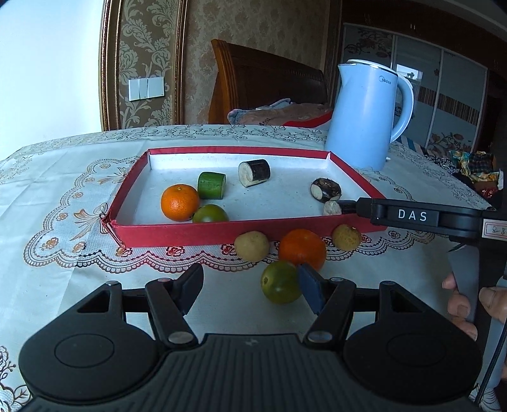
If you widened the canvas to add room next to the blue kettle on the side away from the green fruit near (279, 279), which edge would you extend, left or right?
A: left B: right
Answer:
B
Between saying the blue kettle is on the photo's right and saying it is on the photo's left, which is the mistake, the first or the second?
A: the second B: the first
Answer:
A
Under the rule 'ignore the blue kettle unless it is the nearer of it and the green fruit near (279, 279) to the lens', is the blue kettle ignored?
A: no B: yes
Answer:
B
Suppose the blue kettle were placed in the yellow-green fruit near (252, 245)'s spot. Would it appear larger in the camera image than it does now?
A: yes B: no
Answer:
A
